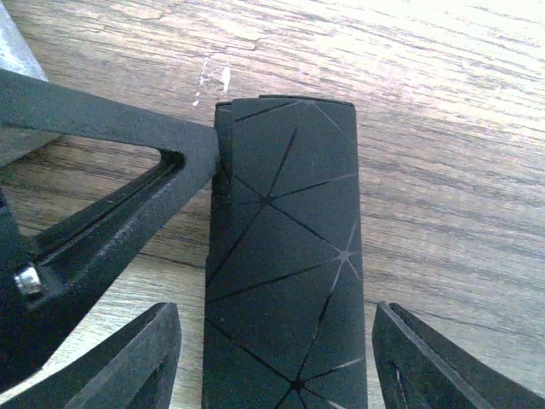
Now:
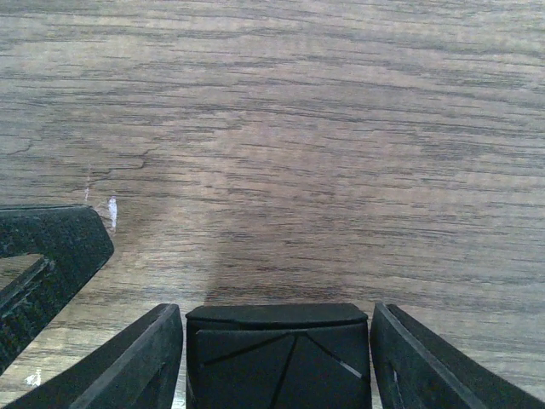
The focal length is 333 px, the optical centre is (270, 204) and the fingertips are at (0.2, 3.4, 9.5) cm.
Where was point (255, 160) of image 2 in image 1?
[342, 61]
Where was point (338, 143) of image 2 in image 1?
[405, 61]
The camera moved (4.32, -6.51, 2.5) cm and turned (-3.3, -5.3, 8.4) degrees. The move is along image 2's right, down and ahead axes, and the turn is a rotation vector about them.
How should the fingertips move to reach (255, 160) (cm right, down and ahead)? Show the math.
In image 1: (342, 61)
Lens distortion: small
Without the rotation = (342, 61) rotated by (3.3, 5.3, -8.4) degrees = (353, 22)
Disparity in y = 22 − 160 = -138 px
Pixels from centre = 22 − 204 = -182 px
Depth = (focal length × move down − pixels from centre × move ahead) ÷ disparity = (333 × (-6.51) − (-182) × 2.5) ÷ (-138) = (-2167.83 − (-455)) ÷ (-138) = -1712.83 ÷ (-138) = 12.4 cm
Right of the camera = (x − centre x) × depth ÷ focal length = (255 − 270) × 12.4 ÷ 333 = -0.6 cm
Down from the camera = (y − centre y) × depth ÷ focal length = (160 − 204) × 12.4 ÷ 333 = -1.6 cm
Offset = (right, down, depth) − fingertips = (-0.6, -1.6, 12.4) − (0.2, 3.4, 9.5) = (-0.8, -5.0, 2.9) cm
Would closing now pinch that exact spot? no
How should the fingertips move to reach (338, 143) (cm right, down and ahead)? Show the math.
In image 1: (405, 61)
Lens distortion: small
Without the rotation = (405, 61) rotated by (3.3, 5.3, -8.4) degrees = (421, 9)
Disparity in y = 9 − 143 = -134 px
Pixels from centre = 9 − 204 = -195 px
Depth = (focal length × move down − pixels from centre × move ahead) ÷ disparity = (333 × (-6.51) − (-195) × 2.5) ÷ (-134) = (-2167.83 − (-487.5)) ÷ (-134) = -1680.33 ÷ (-134) = 12.5 cm
Right of the camera = (x − centre x) × depth ÷ focal length = (338 − 270) × 12.5 ÷ 333 = 2.6 cm
Down from the camera = (y − centre y) × depth ÷ focal length = (143 − 204) × 12.5 ÷ 333 = -2.3 cm
Offset = (right, down, depth) − fingertips = (2.6, -2.3, 12.5) − (0.2, 3.4, 9.5) = (2.4, -5.7, 3.0) cm
Would closing now pinch that exact spot? no
